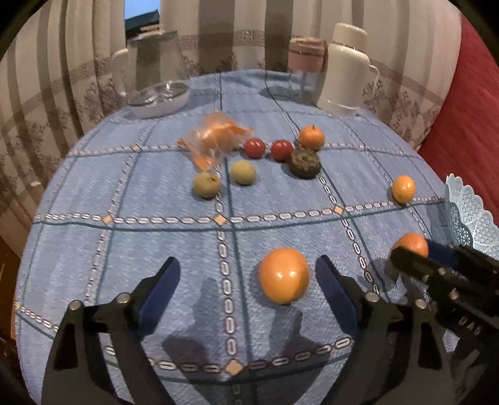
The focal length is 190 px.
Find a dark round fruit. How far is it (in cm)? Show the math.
Position in the image: (305, 163)
Edges: (289, 156), (319, 171)
Size in the image = sqrt((319 - 289)**2 + (171 - 156)**2) = 34 px
Physical size ~ 4.1 cm
Distance from the camera = focal length * physical size / size in the image = 190 * 4.1 / 34 = 22.9 cm
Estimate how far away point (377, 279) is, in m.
0.141
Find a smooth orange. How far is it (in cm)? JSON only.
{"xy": [284, 275], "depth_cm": 11.9}
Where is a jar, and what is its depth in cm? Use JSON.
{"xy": [307, 62], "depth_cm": 32.8}
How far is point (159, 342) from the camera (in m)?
0.102
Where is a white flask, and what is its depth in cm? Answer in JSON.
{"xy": [348, 69], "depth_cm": 30.9}
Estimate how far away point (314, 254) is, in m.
0.162
